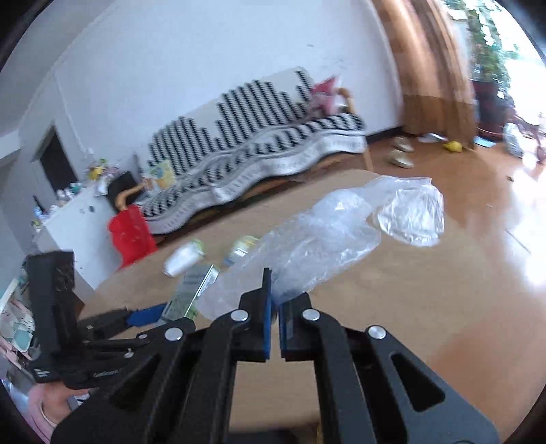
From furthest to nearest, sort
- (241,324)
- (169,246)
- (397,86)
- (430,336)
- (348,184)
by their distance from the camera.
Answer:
(397,86)
(169,246)
(348,184)
(430,336)
(241,324)

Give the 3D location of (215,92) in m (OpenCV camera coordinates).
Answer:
(-0.497, -1.107, 1.462)

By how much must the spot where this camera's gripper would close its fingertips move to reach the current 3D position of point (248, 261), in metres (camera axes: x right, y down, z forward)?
(-0.018, -0.011, 0.011)

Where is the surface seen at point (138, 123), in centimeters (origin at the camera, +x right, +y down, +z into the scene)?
(-125.2, -92.4, 146.9)

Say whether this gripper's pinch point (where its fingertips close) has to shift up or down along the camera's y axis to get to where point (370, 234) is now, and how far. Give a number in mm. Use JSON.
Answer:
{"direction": "up", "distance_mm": 30}

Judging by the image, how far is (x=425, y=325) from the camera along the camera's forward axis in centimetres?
17.9

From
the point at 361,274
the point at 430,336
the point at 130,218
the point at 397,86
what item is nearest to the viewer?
the point at 430,336

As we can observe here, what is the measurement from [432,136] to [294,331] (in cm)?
224.4

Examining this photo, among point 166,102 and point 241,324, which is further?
point 166,102

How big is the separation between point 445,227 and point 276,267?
0.325 m

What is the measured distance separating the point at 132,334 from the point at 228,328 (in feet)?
1.296

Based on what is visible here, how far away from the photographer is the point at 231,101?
4.697 feet

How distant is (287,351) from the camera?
2.71 inches

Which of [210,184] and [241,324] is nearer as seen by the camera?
[241,324]

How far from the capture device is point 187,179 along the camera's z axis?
3.995 feet

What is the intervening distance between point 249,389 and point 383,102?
230.5 cm

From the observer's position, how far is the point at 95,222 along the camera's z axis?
1298mm

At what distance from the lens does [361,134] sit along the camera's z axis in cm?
104.7

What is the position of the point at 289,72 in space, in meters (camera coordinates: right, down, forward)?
(0.120, -1.208, 1.360)

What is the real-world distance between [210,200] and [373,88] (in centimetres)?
182.5

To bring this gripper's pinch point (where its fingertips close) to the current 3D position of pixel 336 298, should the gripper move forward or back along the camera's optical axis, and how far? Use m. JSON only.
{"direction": "forward", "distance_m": 0.141}

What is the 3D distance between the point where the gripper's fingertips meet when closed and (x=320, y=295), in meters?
0.182

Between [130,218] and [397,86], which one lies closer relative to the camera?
[130,218]

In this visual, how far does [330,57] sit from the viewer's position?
1.397 metres

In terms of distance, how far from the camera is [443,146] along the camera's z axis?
130.7cm

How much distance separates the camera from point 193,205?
1.149 metres

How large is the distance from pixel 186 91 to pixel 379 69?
6.034 feet
